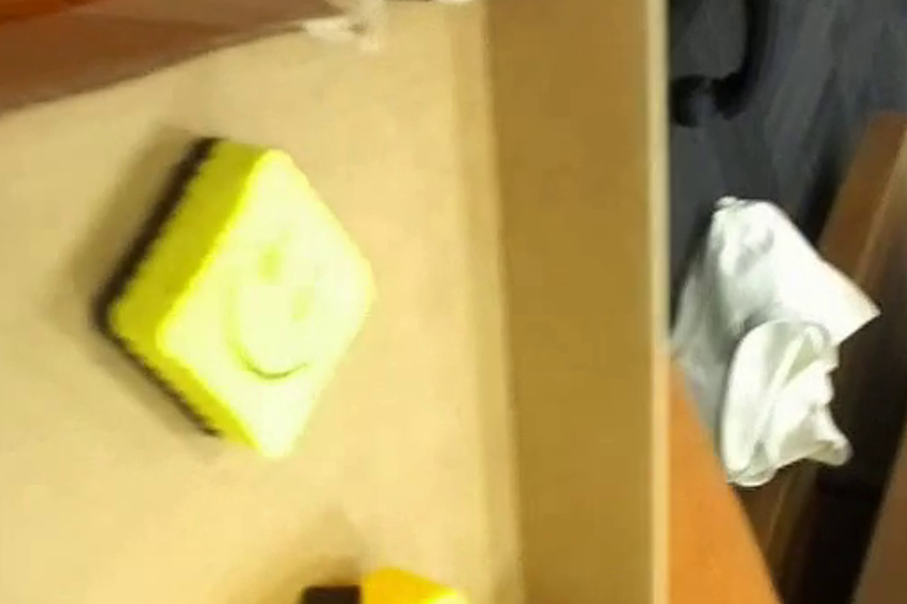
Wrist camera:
The true width of the yellow box at pixel x=262, y=304 is 0.053 m.
The picture puts the cardboard box at pixel x=575, y=276 at a depth of 0.386 m.
The yellow box at pixel x=262, y=304 is at a depth of 0.282 m.
